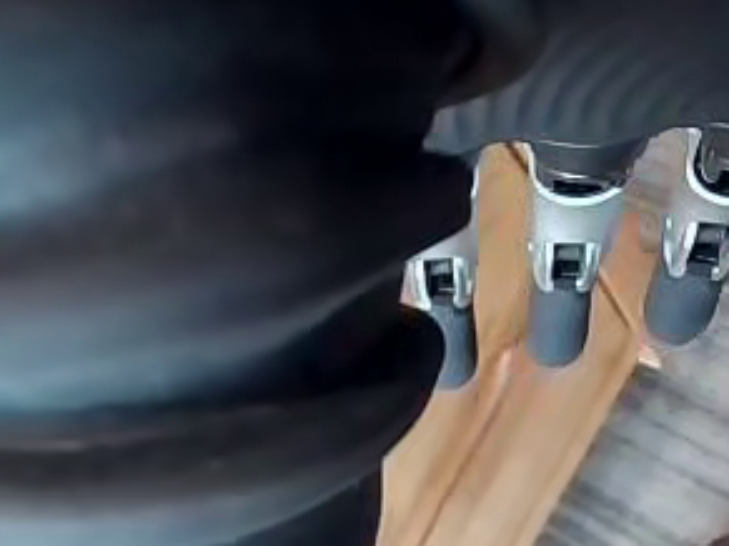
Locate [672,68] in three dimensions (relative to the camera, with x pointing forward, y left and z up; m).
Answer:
(0.082, -0.033, 0.021)

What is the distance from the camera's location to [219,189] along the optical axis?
50mm

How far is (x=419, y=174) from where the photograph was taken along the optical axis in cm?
6.2

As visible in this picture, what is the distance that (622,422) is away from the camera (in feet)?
2.04

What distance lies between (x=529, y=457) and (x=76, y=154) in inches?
19.27

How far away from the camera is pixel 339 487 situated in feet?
0.19

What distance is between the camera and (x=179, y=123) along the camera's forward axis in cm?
4.8

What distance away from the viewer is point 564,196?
0.16 metres

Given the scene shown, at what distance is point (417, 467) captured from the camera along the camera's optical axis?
0.40 metres

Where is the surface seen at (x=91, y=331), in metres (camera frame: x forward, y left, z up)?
(0.050, 0.017, -0.004)

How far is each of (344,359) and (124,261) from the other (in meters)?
0.02

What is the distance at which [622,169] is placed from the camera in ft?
0.48

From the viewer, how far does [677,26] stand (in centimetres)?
7.5

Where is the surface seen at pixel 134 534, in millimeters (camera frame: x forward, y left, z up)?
(53, 16, -18)

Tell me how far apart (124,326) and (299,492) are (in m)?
0.02
